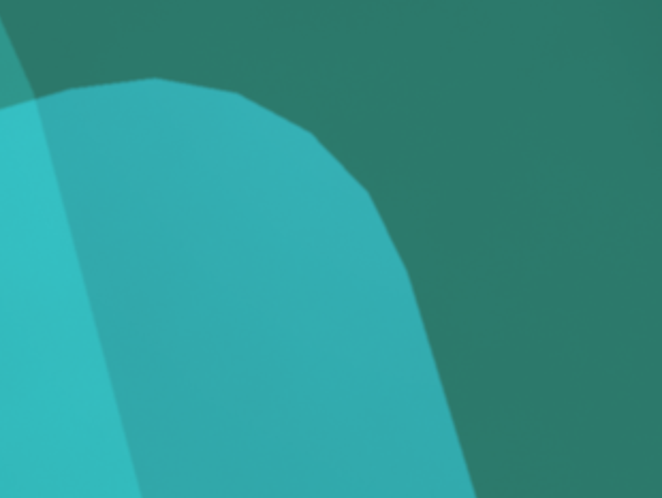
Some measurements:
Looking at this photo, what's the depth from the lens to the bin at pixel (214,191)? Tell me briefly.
0.233 meters from the camera.

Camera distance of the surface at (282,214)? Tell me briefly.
Somewhere near 0.233 meters.

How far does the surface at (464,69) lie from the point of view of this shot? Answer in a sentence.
The surface at (464,69) sits about 0.238 meters away.

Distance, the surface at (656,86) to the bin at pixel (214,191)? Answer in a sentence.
I'd say 0.080 meters.

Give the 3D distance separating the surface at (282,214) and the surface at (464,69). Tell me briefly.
Best guess: 0.042 meters.

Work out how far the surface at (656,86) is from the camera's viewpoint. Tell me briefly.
0.239 meters or so.

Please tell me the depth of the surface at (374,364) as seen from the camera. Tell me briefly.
Close to 0.232 meters.

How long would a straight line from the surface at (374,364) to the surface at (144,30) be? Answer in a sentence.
My estimate is 0.073 meters.

